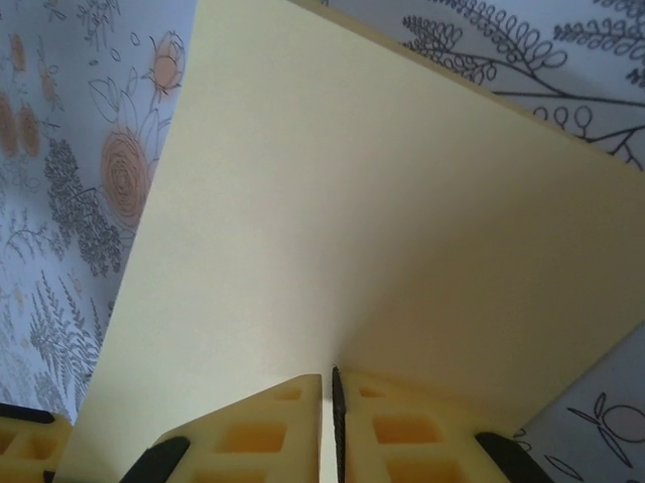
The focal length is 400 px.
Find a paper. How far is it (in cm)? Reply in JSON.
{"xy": [346, 233], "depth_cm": 8.1}
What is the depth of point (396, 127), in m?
0.072
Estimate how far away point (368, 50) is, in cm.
7.3
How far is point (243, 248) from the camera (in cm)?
9.4
